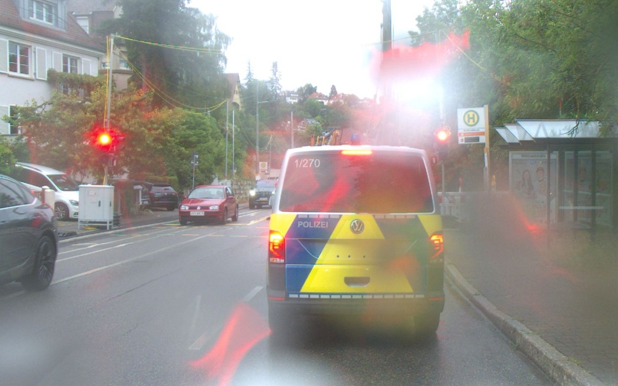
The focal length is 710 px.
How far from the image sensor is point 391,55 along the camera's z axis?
189 feet

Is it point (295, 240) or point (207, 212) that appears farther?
point (207, 212)

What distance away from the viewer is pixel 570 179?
18.7m

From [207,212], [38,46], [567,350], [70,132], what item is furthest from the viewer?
[38,46]

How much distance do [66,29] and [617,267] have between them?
34928 mm

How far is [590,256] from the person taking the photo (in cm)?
1228

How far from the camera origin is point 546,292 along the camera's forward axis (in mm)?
9844

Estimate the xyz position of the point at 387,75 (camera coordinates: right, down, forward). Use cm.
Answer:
(637, -910, 5796)

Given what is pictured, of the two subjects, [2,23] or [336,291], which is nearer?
[336,291]

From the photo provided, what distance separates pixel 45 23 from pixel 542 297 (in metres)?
35.2

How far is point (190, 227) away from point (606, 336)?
20.1m

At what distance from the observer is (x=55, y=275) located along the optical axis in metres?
10.7

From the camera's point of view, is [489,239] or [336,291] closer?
[336,291]

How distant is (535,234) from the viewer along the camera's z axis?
1914cm

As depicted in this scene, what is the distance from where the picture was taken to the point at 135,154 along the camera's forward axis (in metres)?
28.9

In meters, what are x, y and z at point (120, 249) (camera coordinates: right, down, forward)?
(-4.30, 1.23, 16.54)

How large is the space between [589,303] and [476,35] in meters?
24.3

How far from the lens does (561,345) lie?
253 inches

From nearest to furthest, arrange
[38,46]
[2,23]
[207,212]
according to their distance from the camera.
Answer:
[207,212]
[2,23]
[38,46]

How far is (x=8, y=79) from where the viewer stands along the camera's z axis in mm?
35471

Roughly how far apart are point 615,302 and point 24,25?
34.1m

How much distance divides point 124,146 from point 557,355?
80.5 ft

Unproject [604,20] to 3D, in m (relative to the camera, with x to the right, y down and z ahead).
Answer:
(5.78, -3.23, 13.76)
